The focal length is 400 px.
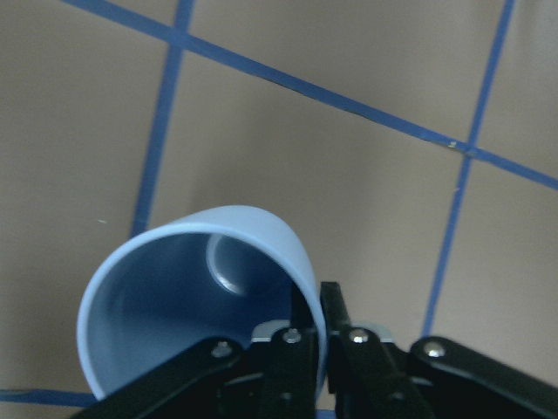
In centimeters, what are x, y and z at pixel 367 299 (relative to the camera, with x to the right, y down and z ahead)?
(6.8, 7.0, 31.9)

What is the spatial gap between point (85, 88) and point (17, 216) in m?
0.083

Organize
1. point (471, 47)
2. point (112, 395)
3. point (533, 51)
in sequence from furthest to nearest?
point (533, 51)
point (471, 47)
point (112, 395)

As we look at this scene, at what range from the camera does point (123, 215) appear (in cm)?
25.1

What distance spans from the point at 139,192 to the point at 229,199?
0.189 feet

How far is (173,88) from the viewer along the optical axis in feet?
0.842

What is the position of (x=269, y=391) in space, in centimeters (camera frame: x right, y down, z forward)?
(-0.2, 3.9, 8.7)

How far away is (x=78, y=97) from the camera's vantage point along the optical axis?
23.8 centimetres

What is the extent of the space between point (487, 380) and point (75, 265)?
0.748 ft

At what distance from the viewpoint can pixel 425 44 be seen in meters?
0.324

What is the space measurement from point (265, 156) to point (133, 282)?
145 millimetres

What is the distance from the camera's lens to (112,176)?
0.811ft

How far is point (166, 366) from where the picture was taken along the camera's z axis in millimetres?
98

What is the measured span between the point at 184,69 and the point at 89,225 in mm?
114

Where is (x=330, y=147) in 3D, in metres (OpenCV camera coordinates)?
(0.036, -0.047, 0.300)

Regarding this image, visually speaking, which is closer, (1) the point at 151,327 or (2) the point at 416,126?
(1) the point at 151,327

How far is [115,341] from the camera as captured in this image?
14.6 cm

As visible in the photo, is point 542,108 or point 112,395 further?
point 542,108

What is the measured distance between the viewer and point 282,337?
0.362 ft

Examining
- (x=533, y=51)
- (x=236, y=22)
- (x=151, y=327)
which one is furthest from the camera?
(x=533, y=51)

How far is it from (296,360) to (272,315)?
0.120m

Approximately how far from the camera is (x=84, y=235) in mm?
244

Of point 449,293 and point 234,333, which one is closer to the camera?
point 234,333
